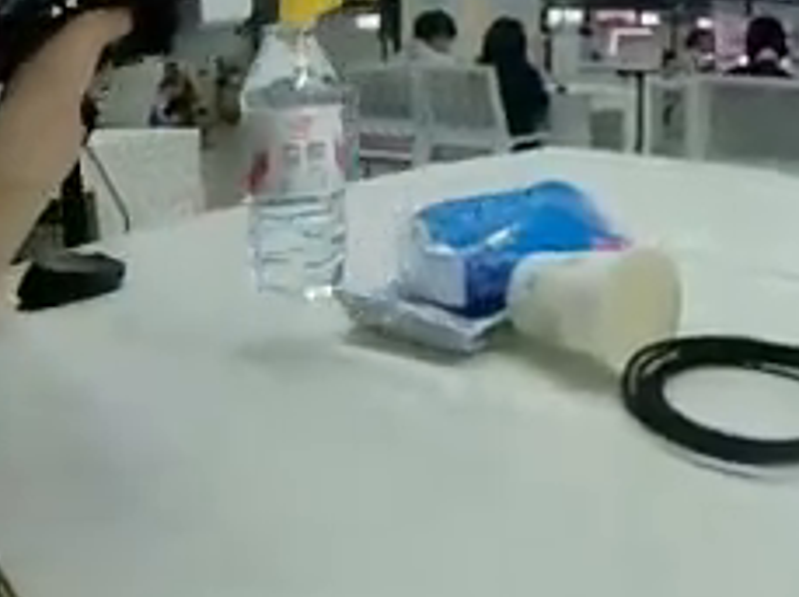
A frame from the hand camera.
In this photo, of the cream cup and the blue packet, the more distant one is the blue packet.
The cream cup is roughly 6.4 cm across.
The range from the camera to the upright bottle is 39.6 cm.
From one end to the other, the cream cup is roughly 9.6 cm.
In this image, the depth of the white table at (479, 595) is roughly 24.3 cm.
